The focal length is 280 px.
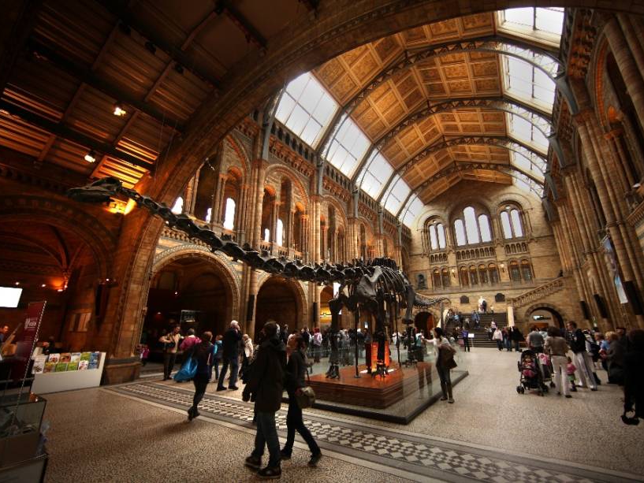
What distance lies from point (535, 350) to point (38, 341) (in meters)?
17.8

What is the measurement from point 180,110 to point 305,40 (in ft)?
15.7

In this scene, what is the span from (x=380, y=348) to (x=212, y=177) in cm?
1232

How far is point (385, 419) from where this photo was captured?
4517 mm

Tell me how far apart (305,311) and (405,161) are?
17073mm

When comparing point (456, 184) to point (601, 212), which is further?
point (456, 184)

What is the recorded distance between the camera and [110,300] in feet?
29.9

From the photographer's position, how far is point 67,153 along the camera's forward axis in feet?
28.7

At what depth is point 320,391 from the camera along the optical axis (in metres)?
5.78

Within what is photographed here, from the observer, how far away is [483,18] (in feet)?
43.5

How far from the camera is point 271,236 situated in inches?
577

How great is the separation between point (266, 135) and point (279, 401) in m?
13.9

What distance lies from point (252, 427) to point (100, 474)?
6.08 feet

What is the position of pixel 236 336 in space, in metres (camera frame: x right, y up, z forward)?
(-2.09, -2.31, 6.97)

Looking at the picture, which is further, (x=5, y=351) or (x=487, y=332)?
(x=487, y=332)

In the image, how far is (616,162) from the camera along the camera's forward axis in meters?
8.94

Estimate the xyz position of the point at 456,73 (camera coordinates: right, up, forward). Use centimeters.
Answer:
(856, 1063, 1774)

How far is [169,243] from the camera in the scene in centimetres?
1065

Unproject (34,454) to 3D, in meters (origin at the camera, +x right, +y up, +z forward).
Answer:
(-2.24, -1.66, 2.27)

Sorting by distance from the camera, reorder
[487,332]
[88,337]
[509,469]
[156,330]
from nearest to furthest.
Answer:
[509,469]
[88,337]
[156,330]
[487,332]

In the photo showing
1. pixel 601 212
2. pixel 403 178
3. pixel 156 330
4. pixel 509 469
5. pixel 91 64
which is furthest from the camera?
pixel 403 178

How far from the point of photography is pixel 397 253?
27.9 m

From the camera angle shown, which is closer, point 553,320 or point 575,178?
point 575,178
